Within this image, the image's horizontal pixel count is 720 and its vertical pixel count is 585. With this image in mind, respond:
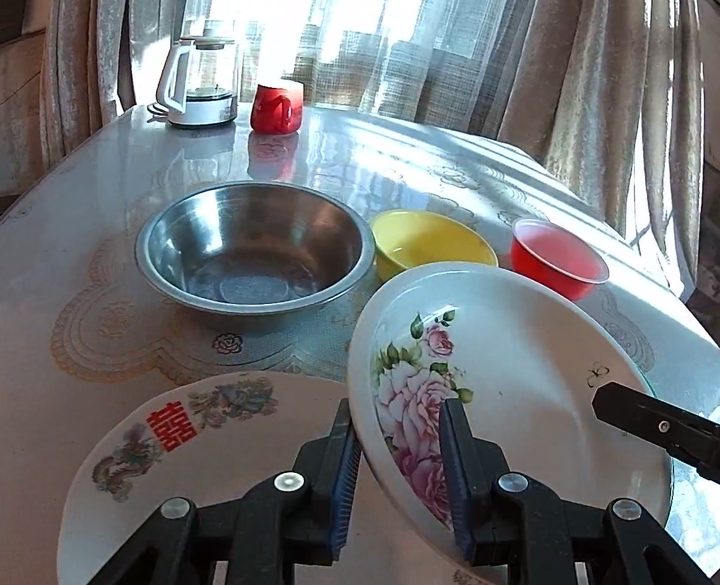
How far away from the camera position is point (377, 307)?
13.9cm

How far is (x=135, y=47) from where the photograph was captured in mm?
732

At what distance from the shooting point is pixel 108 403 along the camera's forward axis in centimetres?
19.3

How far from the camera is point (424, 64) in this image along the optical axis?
999 millimetres

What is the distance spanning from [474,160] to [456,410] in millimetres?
703

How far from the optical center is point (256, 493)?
74 mm

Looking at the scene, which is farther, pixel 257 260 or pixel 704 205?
pixel 704 205

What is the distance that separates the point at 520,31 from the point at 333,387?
1175 mm

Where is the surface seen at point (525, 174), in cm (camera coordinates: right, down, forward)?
(34.0, -25.1, 71.7)

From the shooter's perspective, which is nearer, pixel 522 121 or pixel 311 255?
pixel 311 255

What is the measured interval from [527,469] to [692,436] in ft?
0.23

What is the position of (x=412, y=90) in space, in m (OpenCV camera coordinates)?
(0.146, -0.624, 1.048)

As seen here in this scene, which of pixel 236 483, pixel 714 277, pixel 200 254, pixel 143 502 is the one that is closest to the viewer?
pixel 143 502

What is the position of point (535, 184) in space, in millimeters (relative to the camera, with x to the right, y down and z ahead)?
(345, -221, 683)

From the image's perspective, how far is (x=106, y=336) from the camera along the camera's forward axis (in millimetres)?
231

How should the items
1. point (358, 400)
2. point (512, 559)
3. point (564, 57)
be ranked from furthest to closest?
point (564, 57), point (358, 400), point (512, 559)

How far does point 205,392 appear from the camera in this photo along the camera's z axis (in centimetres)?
17.7

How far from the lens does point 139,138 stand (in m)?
0.53

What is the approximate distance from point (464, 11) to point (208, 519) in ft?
4.24

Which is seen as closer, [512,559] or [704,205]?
[512,559]

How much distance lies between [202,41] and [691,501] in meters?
0.85

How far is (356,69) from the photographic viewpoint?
983 mm

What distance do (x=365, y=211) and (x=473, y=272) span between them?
0.926 ft
